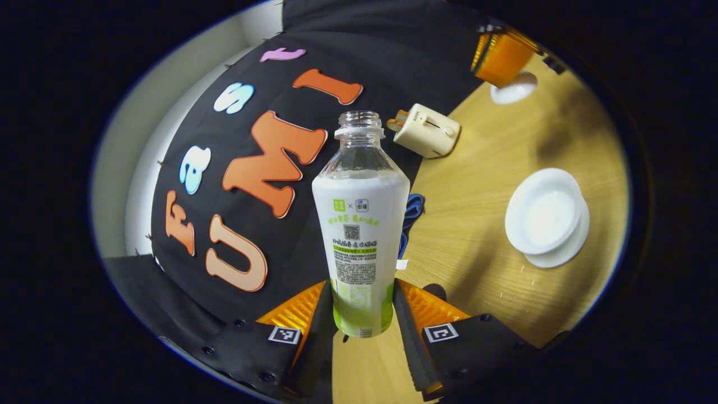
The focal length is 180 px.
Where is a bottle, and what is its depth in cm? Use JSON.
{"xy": [360, 186], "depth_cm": 8.9}
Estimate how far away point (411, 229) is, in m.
0.501
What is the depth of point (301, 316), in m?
0.086
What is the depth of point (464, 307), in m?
0.176
